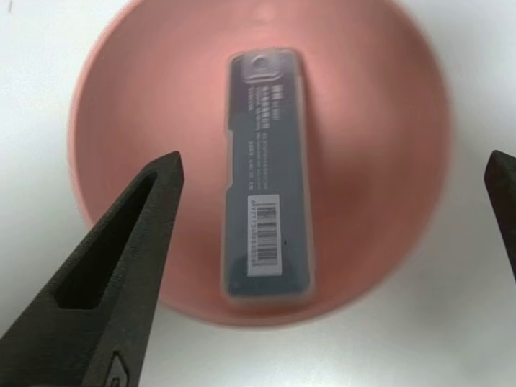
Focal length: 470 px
**For grasp planning: is the width of the case at pixel <266, 174> less than 8 centimetres? Write 1 for yes and 0 for no.**
1

**Pretend the robot grabs the bowl at pixel <368, 140> and brings it to the case at pixel <266, 174>. Does the gripper carry it left or right in the frame?**
Left

